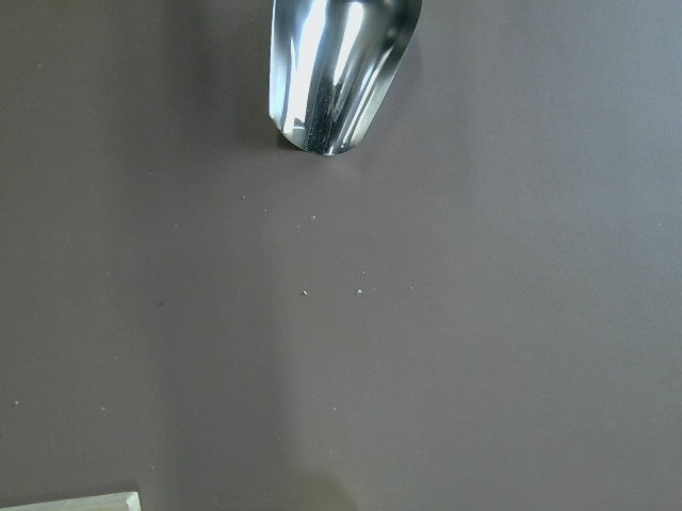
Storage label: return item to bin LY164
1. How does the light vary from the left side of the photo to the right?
Darker on the left, brighter on the right
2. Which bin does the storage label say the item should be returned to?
The item should be returned to bin LY164.
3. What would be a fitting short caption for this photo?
Shiny metal piece on a speckled dark surface
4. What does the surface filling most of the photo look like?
It is a plain, smooth, dark grey-brown surface with a few tiny pale specks on it.
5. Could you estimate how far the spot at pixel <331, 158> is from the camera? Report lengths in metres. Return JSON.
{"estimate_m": 0.360}
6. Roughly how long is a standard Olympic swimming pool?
50 metres
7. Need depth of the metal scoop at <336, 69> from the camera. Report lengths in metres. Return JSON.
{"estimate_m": 0.336}
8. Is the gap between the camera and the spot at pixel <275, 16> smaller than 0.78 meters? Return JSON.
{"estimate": true}
